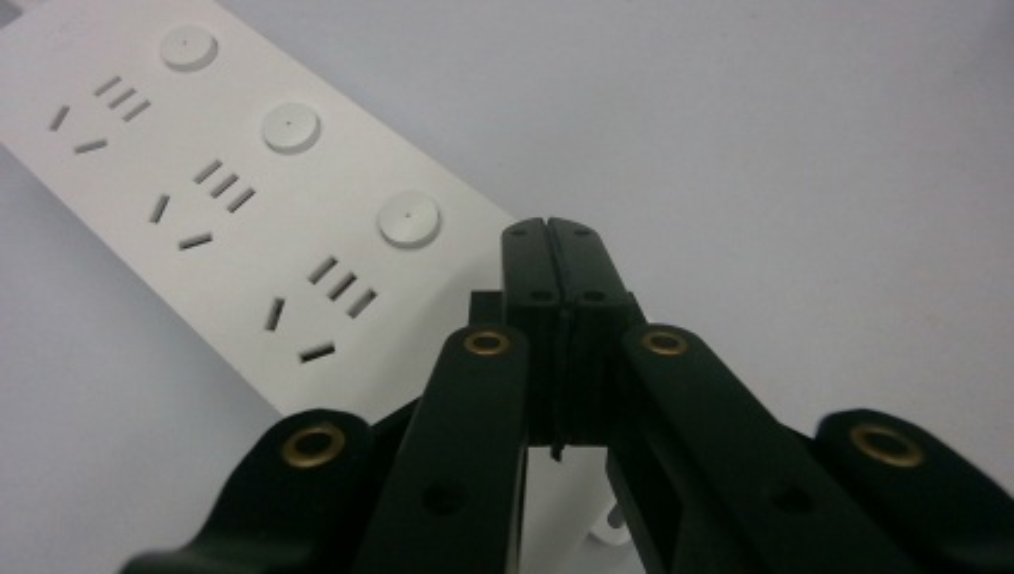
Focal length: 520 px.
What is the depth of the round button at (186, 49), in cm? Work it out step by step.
Real size ≈ 1.5 cm
Opposite edges: (161, 49), (216, 49)
Size in pixels = 216 − 161 = 55 px
Depth = focal length × real size / size in pixels = 520 × 1.5 / 55 = 14.2 cm
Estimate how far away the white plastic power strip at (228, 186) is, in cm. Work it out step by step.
Real size ≈ 6.9 cm
Opposite edges: (154, 287), (312, 74)
Size in pixels = √((312 − 154)² + (287 − 74)²) = 265 px
Depth = focal length × real size / size in pixels = 520 × 6.9 / 265 = 13.5 cm
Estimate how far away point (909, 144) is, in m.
0.174
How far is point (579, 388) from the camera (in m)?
0.084
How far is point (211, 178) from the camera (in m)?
0.130
